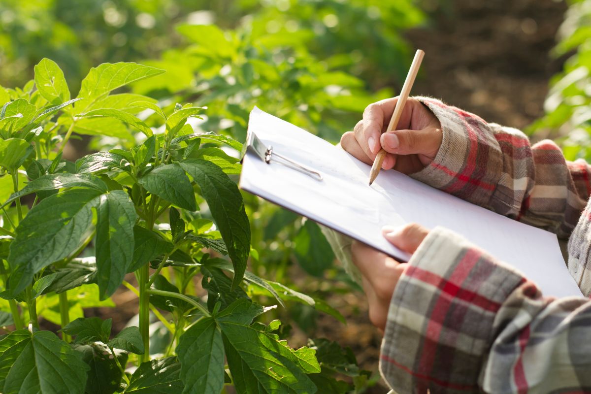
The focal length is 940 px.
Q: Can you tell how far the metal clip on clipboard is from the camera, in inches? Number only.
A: 27.7
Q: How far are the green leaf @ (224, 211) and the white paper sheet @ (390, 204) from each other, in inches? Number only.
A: 5.3
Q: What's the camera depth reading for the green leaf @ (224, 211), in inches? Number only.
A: 27.3
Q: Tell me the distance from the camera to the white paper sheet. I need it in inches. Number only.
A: 29.0
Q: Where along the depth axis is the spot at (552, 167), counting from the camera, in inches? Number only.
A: 33.2
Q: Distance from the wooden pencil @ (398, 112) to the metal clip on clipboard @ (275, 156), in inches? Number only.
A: 5.2
